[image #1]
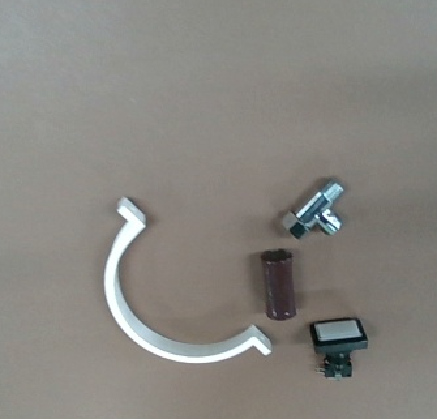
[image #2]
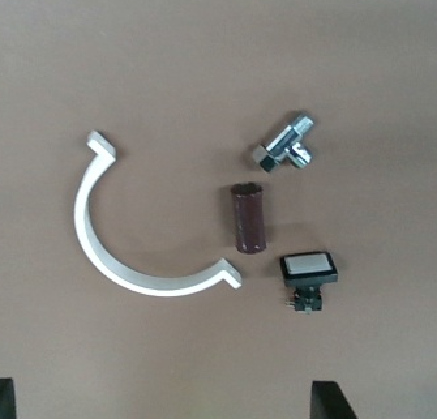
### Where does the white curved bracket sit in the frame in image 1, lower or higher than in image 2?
lower

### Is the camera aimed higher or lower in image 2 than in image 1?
lower

